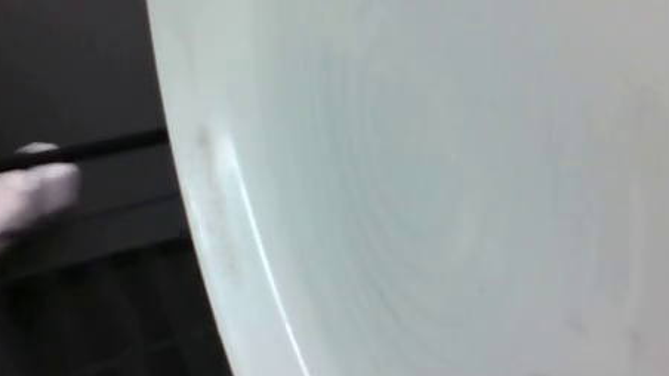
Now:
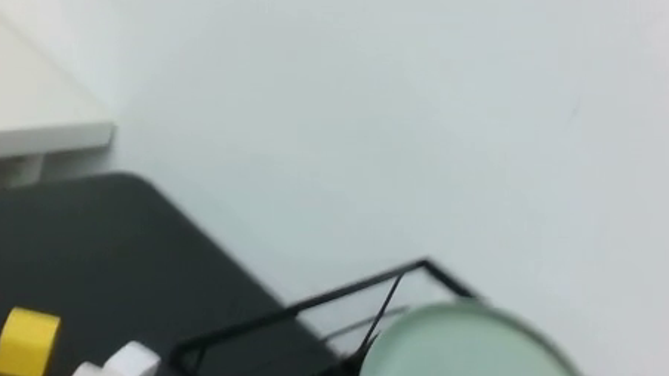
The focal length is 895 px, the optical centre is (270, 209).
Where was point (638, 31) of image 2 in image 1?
out of view
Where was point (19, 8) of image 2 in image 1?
out of view
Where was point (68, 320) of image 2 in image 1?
out of view
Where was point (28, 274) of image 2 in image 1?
out of view
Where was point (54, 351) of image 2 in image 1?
out of view
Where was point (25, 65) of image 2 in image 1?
out of view
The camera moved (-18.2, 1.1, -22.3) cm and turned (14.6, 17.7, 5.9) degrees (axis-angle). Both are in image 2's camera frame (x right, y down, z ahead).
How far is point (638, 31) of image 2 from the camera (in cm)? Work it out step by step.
In image 1: out of view, so can't triangulate
Estimated depth ~ 63.7 cm
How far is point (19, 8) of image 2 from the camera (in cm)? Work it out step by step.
In image 1: out of view, so can't triangulate
Estimated depth ~ 110.6 cm
